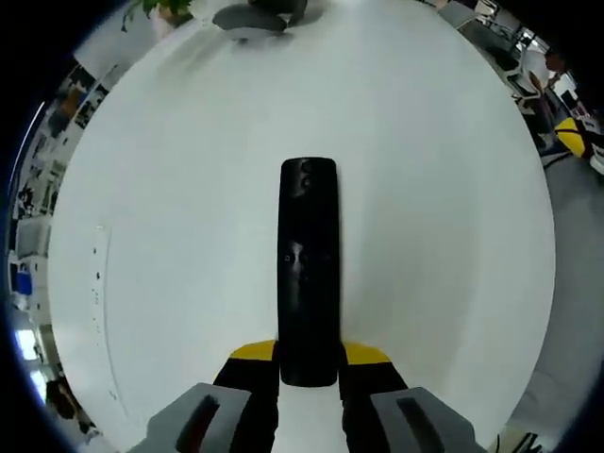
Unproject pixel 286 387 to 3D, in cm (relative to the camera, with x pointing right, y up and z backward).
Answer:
(-1.9, -10.8, -11.9)

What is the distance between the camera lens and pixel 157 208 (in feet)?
0.467

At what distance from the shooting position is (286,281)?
111 millimetres

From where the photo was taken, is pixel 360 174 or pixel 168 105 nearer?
pixel 360 174

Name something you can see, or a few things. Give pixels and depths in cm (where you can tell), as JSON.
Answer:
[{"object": "long black remote control", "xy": [308, 263], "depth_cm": 11.1}, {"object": "round white table", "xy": [444, 208], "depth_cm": 13.0}, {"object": "plant", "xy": [164, 8]}]

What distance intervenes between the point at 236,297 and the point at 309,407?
0.337ft

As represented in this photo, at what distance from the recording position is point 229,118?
0.150m

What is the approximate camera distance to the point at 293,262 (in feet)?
0.366

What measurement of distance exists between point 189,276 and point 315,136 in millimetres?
148

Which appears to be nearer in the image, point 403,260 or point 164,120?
point 403,260

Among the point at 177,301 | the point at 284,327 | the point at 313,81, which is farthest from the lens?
the point at 313,81

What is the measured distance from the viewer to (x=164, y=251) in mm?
136

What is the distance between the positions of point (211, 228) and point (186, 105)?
6.74 inches

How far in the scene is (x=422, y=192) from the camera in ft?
0.435

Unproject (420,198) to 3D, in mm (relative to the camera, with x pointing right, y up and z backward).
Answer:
(81, 33, -132)

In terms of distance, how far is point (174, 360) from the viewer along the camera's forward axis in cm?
12.4

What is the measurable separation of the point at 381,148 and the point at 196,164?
157 millimetres

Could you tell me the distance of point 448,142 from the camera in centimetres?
13.8
